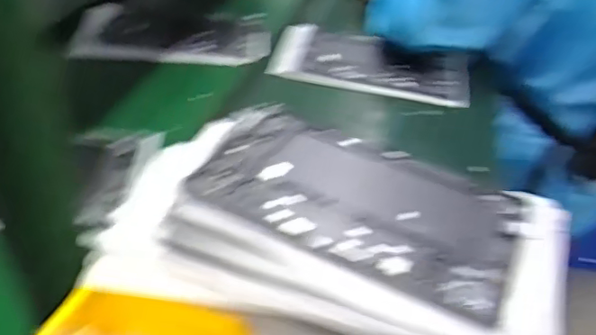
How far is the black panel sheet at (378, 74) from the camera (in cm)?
92.1
